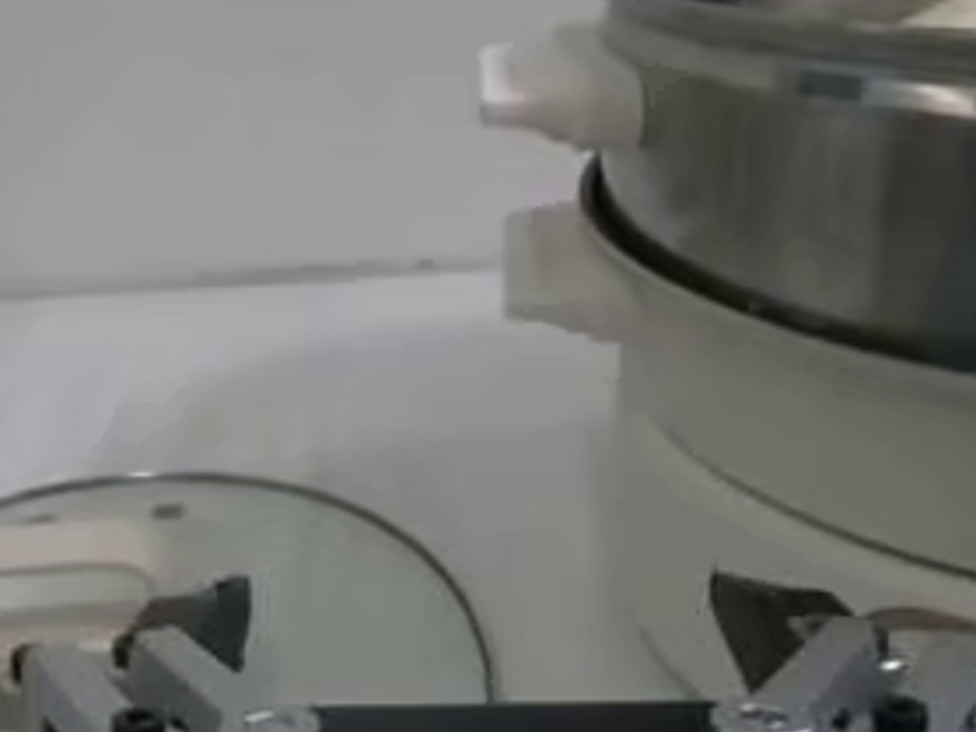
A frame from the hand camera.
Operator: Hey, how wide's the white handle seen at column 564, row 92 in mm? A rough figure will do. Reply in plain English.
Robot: About 46 mm across.
